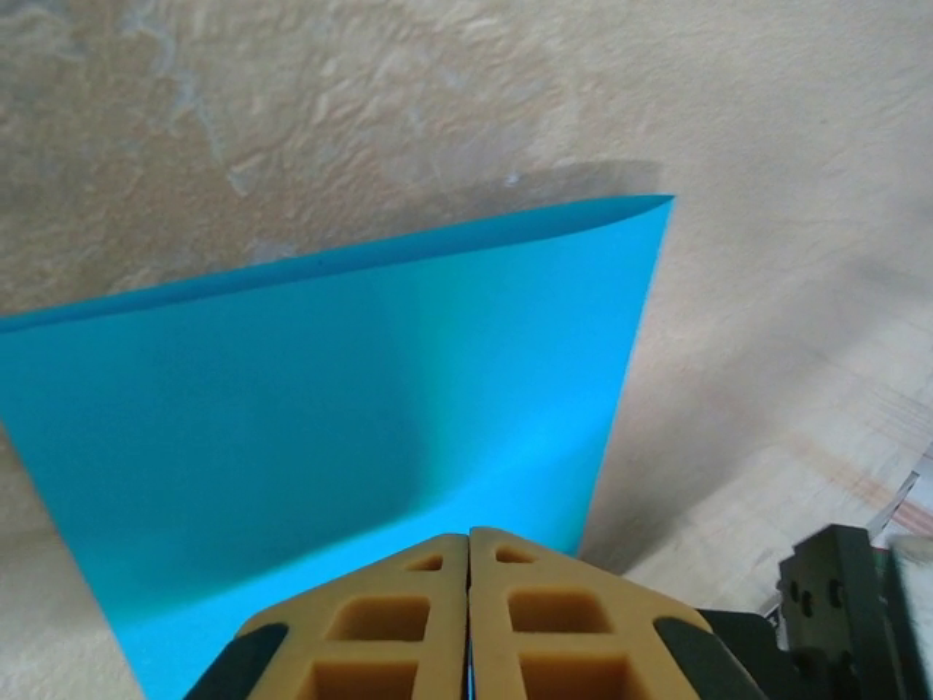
what in-plane offset gets the end effector aligned with the sheet seen at column 365, row 423 in the wrist cam view
15 mm to the left and 25 mm up to line up with the sheet seen at column 365, row 423.
